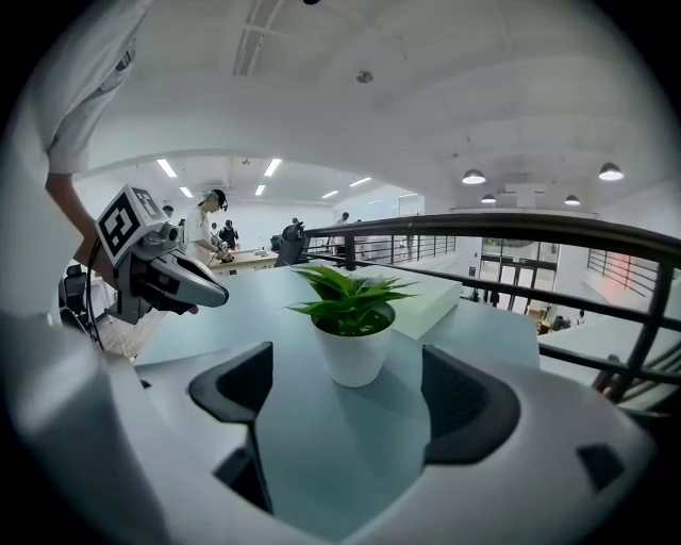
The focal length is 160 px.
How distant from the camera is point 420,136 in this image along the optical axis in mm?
3112

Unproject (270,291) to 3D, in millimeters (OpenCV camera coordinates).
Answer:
(-286, 87, 578)

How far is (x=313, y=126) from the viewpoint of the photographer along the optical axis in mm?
2031

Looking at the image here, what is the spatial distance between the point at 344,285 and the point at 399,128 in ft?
14.628

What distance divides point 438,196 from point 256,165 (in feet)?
20.274

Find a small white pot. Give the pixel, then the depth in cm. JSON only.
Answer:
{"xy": [351, 347], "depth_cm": 15.5}

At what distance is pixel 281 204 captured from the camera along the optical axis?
6.952 m

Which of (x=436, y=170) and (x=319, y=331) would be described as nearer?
(x=319, y=331)

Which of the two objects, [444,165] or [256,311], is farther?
[444,165]

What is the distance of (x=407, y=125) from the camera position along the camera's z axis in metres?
2.782

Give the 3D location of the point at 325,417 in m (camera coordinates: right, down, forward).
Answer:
(-0.023, 0.165, 0.139)

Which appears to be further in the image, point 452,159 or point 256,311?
point 452,159

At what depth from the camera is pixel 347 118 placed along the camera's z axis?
7.513 feet

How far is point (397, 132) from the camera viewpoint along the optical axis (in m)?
3.020

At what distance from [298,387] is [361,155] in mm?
3459

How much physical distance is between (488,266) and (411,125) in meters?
6.165

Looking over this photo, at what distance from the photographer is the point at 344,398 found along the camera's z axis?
16.4cm

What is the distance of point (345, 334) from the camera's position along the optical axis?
0.170m
